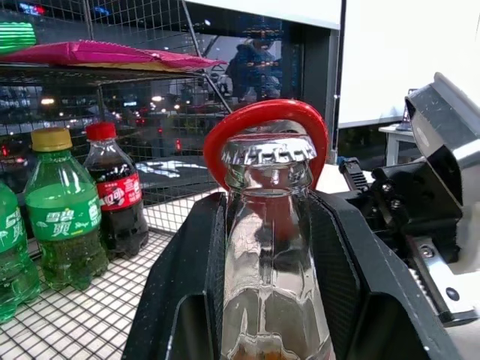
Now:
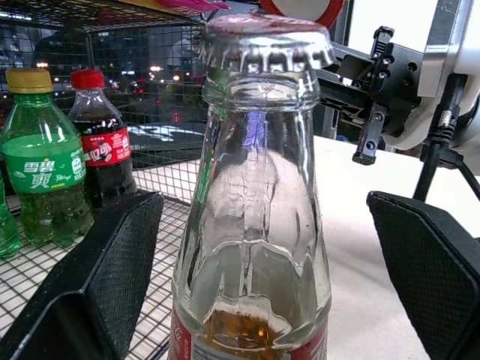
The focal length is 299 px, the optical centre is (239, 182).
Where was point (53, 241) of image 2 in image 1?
[71, 284]
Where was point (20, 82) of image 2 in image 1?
[43, 142]
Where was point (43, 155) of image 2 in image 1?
[64, 205]
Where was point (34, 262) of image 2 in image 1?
[55, 306]
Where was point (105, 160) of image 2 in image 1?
[118, 204]
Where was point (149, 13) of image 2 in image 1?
[157, 74]
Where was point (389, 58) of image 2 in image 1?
moved
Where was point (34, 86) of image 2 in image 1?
[56, 144]
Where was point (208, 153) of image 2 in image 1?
moved
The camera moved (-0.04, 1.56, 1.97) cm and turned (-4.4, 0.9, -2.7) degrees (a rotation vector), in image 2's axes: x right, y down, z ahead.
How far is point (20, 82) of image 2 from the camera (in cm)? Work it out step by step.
Match in image 1: (43, 142)
Lens distortion: small
Without the rotation = (43, 142) rotated by (4.4, -0.9, 2.7) degrees = (36, 108)
Parallax in y = 108 - 82 = 26 px
Pixels from centre = 108 - 182 = -74 px
Depth = (focal length · move down - pixels from centre · move ahead) / parallax = (299 · 1.56 - (-74) · 1.97) / 26 = (466.44 - (-145.78)) / 26 = 612.22 / 26 = 23.5 cm
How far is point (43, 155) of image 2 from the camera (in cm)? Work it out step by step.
Match in image 1: (64, 205)
Lens distortion: small
Without the rotation = (64, 205) rotated by (4.4, -0.9, 2.7) degrees = (58, 174)
Parallax in y = 174 - 155 = 19 px
Pixels from centre = 174 - 182 = -8 px
Depth = (focal length · move down - pixels from centre · move ahead) / parallax = (299 · 1.56 - (-8) · 1.97) / 19 = (466.44 - (-15.76)) / 19 = 482.2 / 19 = 25.4 cm
